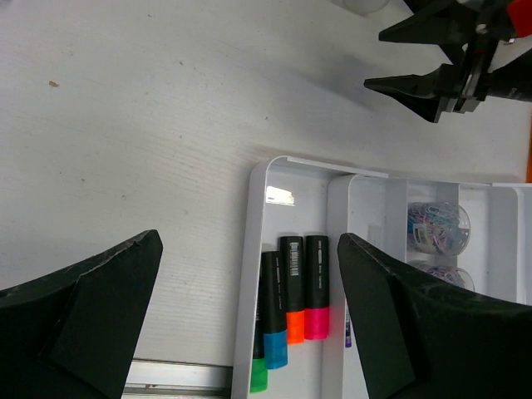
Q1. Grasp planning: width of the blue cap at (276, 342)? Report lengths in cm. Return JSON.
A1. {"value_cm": 2.1}

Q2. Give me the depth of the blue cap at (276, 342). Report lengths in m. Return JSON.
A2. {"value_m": 0.294}

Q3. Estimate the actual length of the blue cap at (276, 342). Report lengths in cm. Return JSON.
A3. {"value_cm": 3.1}

